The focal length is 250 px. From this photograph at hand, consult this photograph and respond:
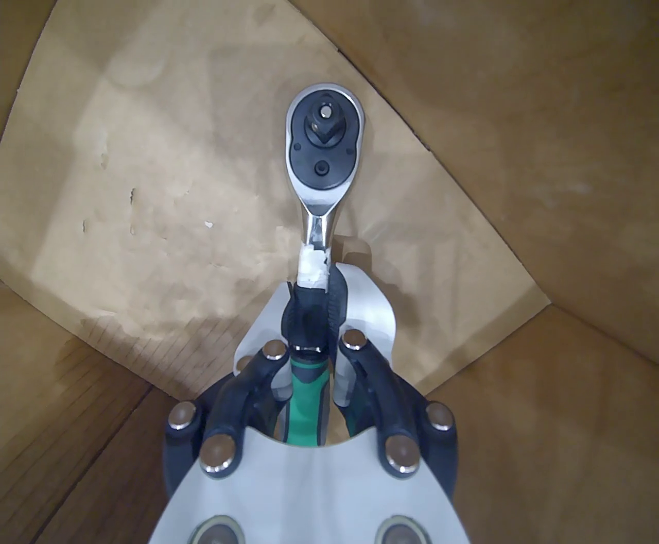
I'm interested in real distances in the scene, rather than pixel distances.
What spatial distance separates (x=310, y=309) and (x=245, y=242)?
5.0cm

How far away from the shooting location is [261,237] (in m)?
0.128

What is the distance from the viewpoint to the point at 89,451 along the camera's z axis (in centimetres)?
12.0

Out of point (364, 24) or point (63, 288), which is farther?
point (63, 288)

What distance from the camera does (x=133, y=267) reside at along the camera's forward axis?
13.5 centimetres

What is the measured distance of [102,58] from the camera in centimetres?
9.8

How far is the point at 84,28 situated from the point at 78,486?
21.3cm

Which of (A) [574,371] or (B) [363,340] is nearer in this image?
(B) [363,340]

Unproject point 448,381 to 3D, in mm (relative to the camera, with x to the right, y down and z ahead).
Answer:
(80, 73, 159)

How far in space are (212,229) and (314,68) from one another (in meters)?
0.088

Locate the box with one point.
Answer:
(515, 129)

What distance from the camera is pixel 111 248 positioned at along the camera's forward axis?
0.429 feet

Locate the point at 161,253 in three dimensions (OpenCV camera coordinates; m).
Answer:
(-0.087, -0.008, 0.131)

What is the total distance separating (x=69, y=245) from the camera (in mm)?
130

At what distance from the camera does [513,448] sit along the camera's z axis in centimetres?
11.0

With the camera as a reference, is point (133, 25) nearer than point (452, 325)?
Yes

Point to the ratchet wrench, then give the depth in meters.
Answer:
[322, 148], 0.091 meters

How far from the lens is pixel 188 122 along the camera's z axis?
0.355 ft

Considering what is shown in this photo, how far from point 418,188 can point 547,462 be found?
13.2cm
